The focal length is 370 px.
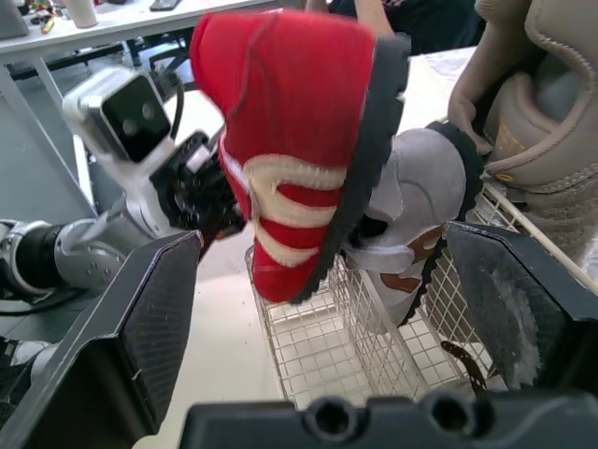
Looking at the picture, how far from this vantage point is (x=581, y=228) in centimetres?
16.6

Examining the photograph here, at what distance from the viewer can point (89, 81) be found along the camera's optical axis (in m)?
0.20

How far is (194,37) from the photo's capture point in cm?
11.1

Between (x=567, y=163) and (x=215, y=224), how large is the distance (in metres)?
0.18

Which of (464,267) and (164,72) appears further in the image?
(164,72)

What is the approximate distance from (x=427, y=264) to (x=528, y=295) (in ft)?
0.48

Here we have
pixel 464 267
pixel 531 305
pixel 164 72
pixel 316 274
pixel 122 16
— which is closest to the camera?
pixel 531 305

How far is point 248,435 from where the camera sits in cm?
4.5

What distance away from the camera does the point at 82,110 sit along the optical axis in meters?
0.19

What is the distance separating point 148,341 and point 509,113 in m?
0.17

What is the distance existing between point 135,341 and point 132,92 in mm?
180

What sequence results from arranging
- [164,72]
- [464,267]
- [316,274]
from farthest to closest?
1. [164,72]
2. [316,274]
3. [464,267]

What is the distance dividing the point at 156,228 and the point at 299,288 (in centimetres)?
11.5

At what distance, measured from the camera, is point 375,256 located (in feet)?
0.62

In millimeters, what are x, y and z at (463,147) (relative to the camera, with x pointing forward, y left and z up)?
(169, -78, 37)

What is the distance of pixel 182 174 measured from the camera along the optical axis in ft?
0.70

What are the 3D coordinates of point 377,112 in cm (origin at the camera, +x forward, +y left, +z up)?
(10.6, -2.3, 3.3)

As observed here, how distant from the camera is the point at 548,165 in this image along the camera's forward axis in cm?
14.7

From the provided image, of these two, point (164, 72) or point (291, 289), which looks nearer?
point (291, 289)

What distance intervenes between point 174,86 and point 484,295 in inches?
9.57

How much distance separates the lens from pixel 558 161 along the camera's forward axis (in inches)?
5.65

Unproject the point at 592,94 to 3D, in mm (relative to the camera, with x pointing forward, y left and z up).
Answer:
(124, -102, 45)
